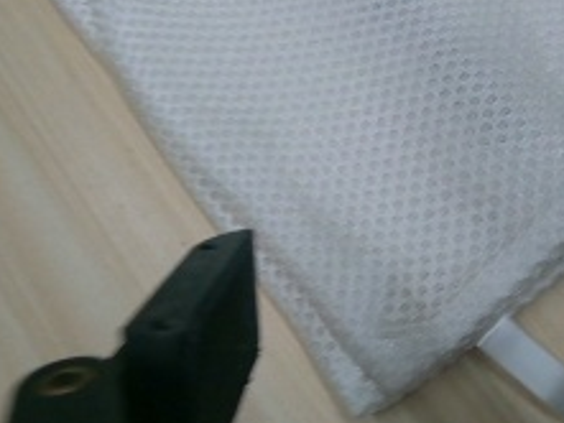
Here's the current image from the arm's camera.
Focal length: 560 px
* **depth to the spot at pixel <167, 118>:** 180mm
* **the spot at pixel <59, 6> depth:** 202mm
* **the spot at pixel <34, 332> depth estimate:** 173mm
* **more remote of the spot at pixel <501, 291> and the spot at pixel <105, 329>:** the spot at pixel <105, 329>
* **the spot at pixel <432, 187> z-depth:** 152mm
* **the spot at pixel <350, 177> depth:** 159mm
